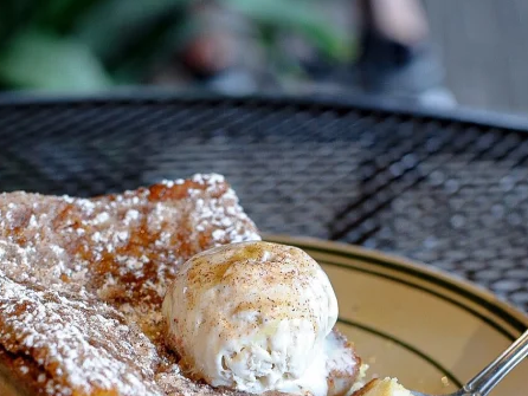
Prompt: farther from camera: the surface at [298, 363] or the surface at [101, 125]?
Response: That's the surface at [101, 125].

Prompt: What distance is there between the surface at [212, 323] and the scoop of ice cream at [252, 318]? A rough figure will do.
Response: I get 1 centimetre.

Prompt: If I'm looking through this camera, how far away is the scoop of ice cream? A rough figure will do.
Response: Its depth is about 44 centimetres.

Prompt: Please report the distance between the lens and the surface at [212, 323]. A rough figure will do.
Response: Looks like 44 centimetres.

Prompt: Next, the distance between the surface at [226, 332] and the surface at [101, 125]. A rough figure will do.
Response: roughly 23 centimetres

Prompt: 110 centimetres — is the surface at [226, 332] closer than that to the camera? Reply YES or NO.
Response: YES.

